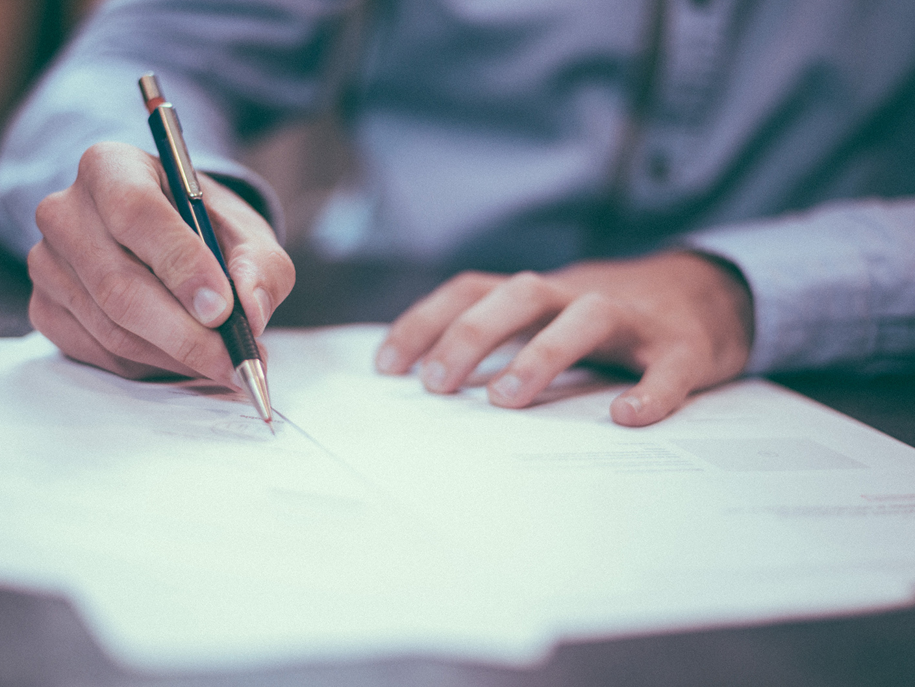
the black pen seen at column 204, row 233 depth value (centimetres) = 29.1
object length the black pen seen at column 204, row 233 (centimetres) = 12.8
